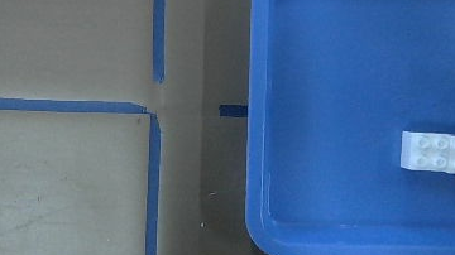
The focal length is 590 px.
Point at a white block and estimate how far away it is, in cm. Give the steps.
Location: (442, 153)
Opposite edges: (442, 171), (445, 133)
Span in pixels = √((445 - 442)² + (171 - 133)²) = 38 px
Real span ≈ 3.2 cm
Depth = focal length · real span / span in pixels = 590 · 3.2 / 38 = 49.7 cm
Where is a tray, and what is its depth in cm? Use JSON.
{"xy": [381, 41], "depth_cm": 50.6}
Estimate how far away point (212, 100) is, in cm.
51.3
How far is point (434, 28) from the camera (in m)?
0.504
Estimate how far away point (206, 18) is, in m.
0.506
